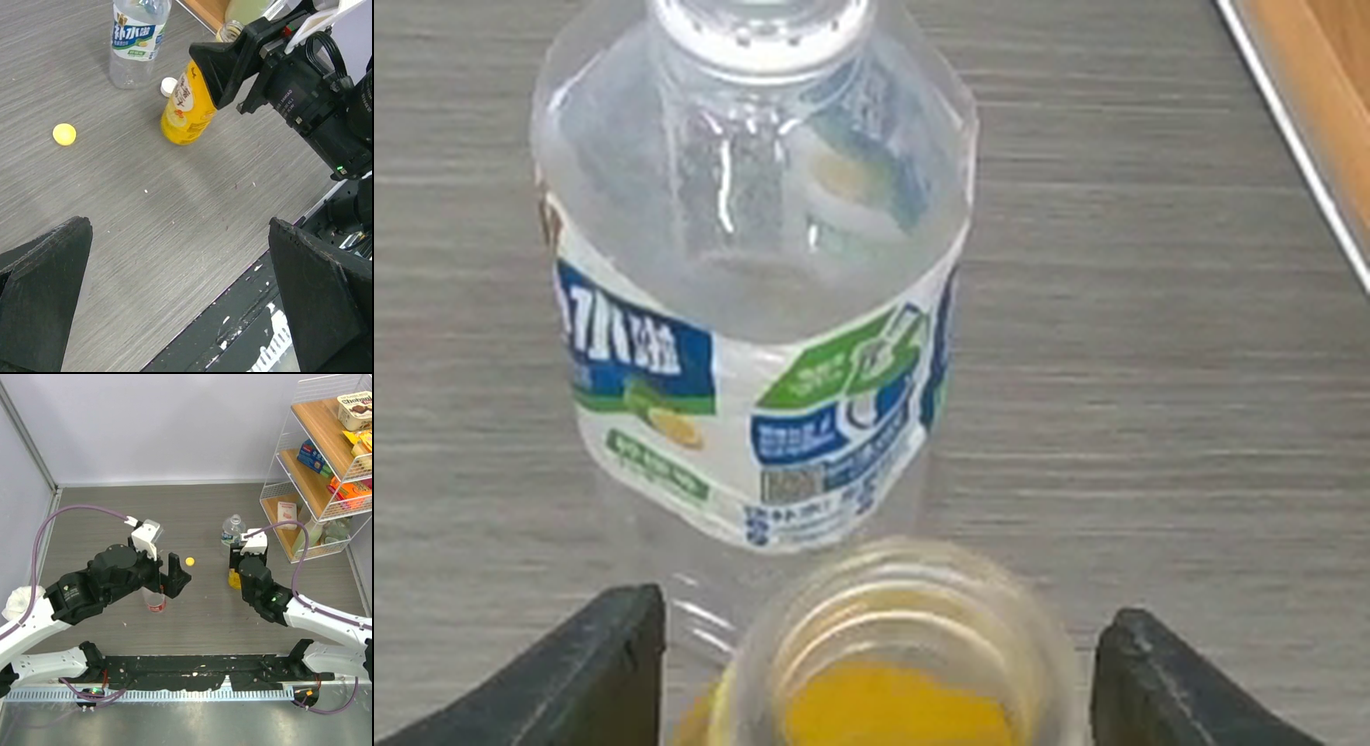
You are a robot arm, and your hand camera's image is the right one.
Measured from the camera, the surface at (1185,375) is 388 millimetres away.
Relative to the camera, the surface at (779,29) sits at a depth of 191 millimetres.
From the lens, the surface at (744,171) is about 200 millimetres away.
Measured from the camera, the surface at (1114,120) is 442 millimetres away.
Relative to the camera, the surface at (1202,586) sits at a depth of 350 millimetres.
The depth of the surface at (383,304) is 384 millimetres.
